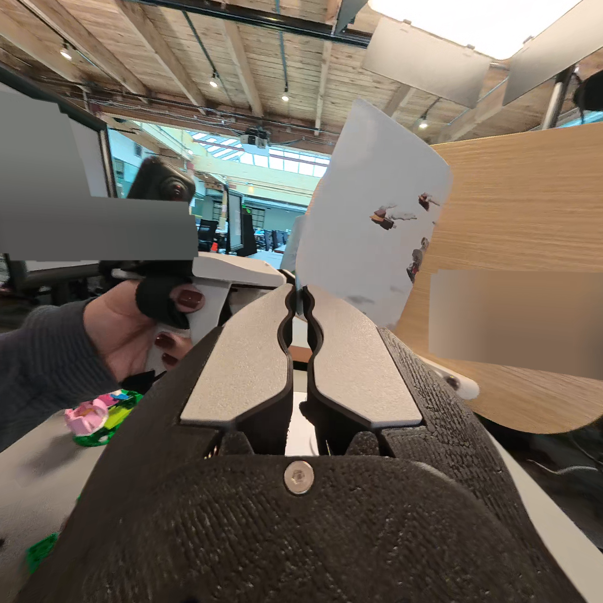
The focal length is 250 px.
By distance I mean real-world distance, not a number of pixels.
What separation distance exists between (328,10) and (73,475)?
12.678ft

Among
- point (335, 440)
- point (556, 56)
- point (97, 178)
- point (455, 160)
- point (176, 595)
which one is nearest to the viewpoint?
point (176, 595)

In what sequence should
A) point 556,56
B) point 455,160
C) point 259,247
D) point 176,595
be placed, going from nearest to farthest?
point 176,595, point 455,160, point 556,56, point 259,247

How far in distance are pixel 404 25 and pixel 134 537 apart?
67.4 centimetres

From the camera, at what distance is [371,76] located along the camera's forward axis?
12.485 ft

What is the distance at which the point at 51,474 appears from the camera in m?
0.241

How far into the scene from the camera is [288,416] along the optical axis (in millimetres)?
76

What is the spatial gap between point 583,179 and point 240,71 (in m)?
4.974

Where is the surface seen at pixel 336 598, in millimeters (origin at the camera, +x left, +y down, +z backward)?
(-5, 43, -36)

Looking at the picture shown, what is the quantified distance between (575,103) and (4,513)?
2.068 metres

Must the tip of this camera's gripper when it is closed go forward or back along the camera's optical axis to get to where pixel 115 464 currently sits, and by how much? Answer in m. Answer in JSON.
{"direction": "back", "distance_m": 0.089}

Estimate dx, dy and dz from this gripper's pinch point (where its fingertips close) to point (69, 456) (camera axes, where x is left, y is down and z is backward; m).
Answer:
(0.239, 0.169, -0.117)

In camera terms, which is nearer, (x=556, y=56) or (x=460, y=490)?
(x=460, y=490)

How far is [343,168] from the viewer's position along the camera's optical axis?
0.455ft

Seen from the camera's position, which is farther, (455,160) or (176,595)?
(455,160)

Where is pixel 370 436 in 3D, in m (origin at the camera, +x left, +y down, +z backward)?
(-0.016, 0.032, -0.060)

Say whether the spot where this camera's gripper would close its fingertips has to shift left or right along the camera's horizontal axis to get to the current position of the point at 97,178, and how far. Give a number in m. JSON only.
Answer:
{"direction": "left", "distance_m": 0.416}

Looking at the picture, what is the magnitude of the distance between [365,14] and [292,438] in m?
3.988

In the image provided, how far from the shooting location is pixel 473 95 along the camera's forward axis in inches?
18.70

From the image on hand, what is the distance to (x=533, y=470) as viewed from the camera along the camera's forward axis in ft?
4.311

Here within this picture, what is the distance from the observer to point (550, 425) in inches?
6.67

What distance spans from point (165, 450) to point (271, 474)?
2.6cm

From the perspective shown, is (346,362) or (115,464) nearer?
(115,464)

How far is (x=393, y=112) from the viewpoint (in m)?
4.160

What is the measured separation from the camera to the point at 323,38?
103.66 inches

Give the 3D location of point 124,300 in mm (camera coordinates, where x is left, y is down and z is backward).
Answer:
(119, -1, -170)

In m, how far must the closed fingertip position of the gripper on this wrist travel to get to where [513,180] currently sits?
0.215
